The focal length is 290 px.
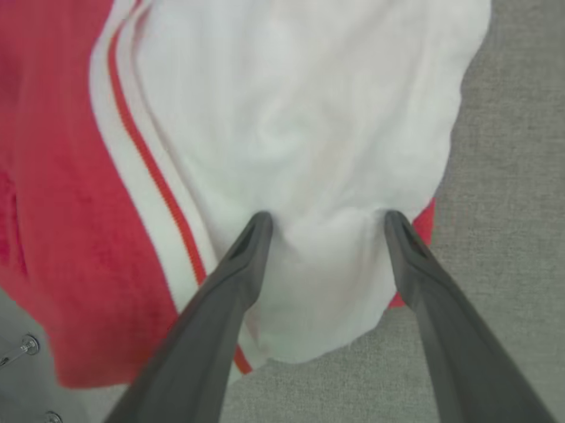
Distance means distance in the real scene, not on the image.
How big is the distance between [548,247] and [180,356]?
13.5cm

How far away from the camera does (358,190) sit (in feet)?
0.323

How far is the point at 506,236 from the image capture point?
0.346 feet

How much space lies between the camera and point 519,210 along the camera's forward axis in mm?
102

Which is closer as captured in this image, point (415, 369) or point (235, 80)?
point (235, 80)

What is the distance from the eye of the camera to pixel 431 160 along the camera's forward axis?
9.3 centimetres

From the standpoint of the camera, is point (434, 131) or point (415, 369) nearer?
point (434, 131)

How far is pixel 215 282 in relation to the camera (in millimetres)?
77

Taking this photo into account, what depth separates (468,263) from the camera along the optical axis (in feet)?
0.366

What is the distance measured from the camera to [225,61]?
97 millimetres

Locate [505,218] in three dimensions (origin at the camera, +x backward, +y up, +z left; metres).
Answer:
(-0.104, -0.003, -0.089)

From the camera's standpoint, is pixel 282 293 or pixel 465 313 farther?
pixel 282 293

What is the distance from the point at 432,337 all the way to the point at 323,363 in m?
0.089

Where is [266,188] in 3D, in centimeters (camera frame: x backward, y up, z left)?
(-10.3, 0.8, 0.5)

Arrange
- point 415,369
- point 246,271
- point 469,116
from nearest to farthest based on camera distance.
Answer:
1. point 246,271
2. point 469,116
3. point 415,369

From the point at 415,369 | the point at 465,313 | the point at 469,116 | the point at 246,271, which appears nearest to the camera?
the point at 465,313

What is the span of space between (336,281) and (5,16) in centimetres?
15.5

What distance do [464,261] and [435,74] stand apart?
0.248ft

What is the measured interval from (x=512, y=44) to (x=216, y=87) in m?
0.109

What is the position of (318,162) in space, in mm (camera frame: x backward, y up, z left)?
(-97, 17, -13)

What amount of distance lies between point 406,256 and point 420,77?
2.32 inches

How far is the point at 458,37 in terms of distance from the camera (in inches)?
3.29

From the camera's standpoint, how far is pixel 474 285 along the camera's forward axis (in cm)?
11.3
